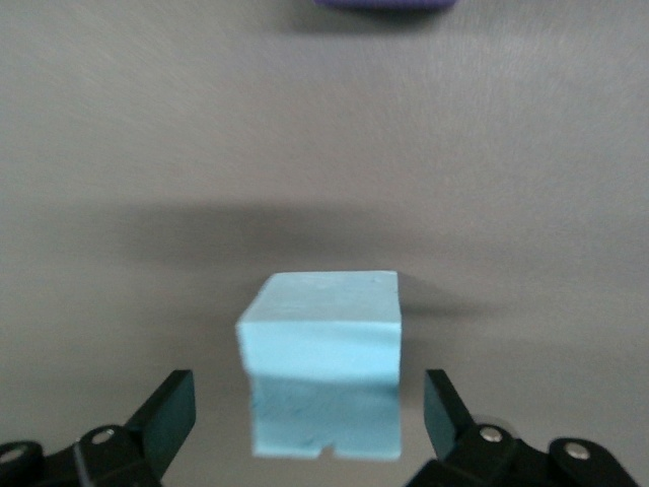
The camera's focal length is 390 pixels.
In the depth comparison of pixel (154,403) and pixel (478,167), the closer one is pixel (154,403).
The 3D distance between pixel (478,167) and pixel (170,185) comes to 6.0 in.
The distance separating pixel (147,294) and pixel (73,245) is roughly 1.9 in.
